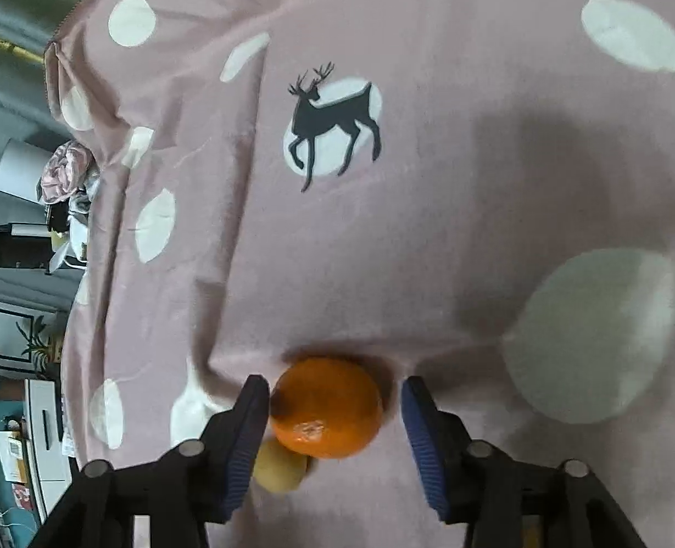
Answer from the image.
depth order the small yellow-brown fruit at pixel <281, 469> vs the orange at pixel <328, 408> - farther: The small yellow-brown fruit
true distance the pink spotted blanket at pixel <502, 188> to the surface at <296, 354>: 106 mm
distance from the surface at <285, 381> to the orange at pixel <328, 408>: 20 mm
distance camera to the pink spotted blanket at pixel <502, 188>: 121 mm
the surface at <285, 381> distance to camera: 115 mm
